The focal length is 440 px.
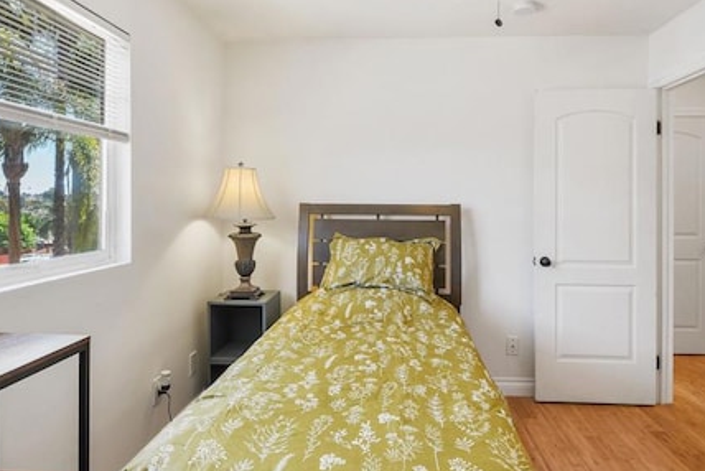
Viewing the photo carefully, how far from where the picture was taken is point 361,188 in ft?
10.3

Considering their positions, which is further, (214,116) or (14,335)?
(214,116)

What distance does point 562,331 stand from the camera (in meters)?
2.89

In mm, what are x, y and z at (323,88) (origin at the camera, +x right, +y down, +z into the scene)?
(-195, -1079, 3131)

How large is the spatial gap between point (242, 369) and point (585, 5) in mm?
2680

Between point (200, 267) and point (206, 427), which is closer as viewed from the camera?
point (206, 427)

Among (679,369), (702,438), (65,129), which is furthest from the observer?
(679,369)

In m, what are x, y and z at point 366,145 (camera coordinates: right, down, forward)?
(0.12, -0.66, 3.12)

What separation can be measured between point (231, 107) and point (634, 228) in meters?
2.93

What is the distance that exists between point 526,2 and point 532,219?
1.38 meters

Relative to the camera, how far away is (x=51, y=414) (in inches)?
69.4

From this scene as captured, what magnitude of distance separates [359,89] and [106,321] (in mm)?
2106

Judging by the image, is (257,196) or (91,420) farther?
(257,196)

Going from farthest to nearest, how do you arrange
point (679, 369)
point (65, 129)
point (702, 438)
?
point (679, 369)
point (702, 438)
point (65, 129)

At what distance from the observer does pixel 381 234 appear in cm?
305

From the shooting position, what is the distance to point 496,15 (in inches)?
101

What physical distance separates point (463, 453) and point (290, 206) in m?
2.29

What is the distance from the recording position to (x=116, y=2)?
6.58 feet

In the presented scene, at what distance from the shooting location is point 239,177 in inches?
115

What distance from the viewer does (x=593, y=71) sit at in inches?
113

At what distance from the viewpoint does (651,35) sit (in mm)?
2764

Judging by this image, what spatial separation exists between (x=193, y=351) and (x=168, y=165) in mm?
1183

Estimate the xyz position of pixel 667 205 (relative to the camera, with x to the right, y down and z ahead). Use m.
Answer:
(2.11, -0.21, 2.75)
